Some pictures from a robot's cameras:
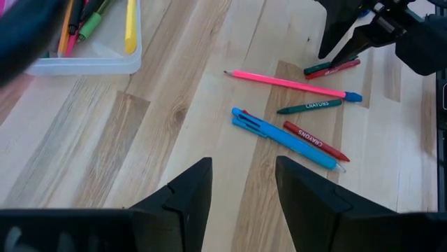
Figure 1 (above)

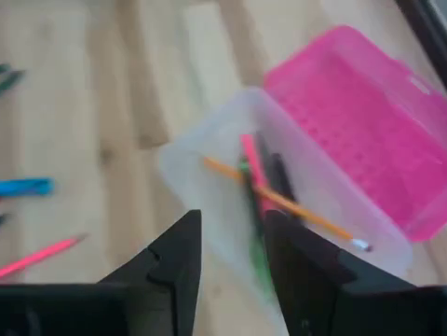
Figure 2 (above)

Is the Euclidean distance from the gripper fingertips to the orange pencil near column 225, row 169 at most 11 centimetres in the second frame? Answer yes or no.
no
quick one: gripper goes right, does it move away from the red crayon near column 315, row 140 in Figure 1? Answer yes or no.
no
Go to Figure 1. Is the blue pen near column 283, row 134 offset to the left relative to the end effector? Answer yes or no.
no
